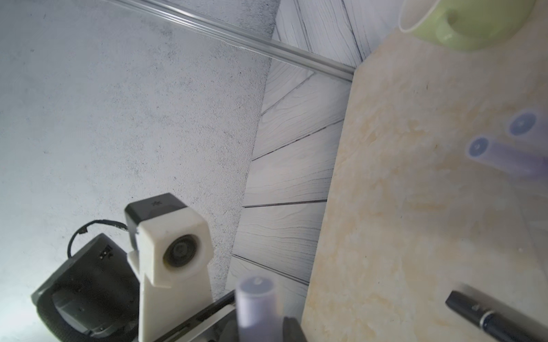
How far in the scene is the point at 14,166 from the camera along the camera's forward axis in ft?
1.656

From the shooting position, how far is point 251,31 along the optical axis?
0.632 metres

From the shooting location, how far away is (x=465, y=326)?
0.226 metres

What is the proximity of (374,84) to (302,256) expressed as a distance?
431 millimetres

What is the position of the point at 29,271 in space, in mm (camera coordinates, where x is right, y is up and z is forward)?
(-577, -219, 489)

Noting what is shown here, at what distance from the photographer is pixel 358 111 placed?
0.573 metres

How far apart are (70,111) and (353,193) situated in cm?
68.9

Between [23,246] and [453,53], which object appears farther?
[23,246]

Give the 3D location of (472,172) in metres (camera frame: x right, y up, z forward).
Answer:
(0.216, -0.003, 0.269)

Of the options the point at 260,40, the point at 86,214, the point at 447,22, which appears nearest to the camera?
the point at 447,22

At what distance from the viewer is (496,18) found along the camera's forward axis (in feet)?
0.855

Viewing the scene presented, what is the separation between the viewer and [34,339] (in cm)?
48.1

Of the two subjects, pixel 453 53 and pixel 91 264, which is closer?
pixel 91 264

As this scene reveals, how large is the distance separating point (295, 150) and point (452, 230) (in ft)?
1.431

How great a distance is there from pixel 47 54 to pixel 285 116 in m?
0.602

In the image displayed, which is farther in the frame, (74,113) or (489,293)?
(74,113)

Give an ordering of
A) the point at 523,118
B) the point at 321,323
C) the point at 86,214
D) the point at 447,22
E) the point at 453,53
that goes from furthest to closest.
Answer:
the point at 86,214, the point at 321,323, the point at 453,53, the point at 447,22, the point at 523,118

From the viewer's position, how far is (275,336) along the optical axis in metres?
0.072

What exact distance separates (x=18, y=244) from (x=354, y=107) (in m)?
0.858

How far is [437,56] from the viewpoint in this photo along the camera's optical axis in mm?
374

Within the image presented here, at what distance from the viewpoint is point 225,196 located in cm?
62.7

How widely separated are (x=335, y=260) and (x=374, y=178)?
181 millimetres

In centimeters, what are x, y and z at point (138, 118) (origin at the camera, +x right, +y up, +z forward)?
(-35.1, 12.3, 58.6)
